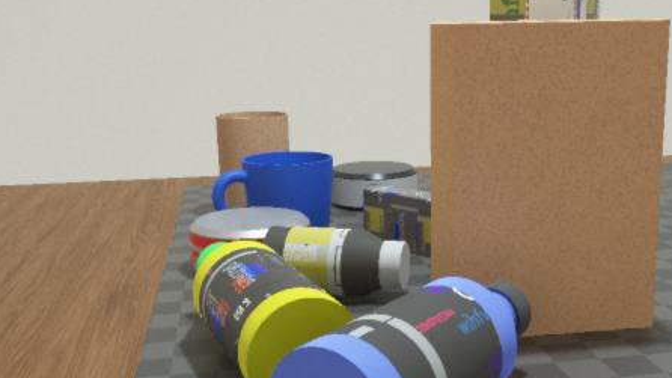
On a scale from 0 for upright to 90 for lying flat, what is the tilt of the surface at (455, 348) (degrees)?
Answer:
32
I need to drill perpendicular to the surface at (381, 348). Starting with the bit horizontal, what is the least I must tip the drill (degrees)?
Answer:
62
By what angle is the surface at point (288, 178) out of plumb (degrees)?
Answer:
3
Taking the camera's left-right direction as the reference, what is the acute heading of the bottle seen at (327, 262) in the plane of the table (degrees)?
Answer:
17
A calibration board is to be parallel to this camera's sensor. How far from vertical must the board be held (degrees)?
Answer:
11
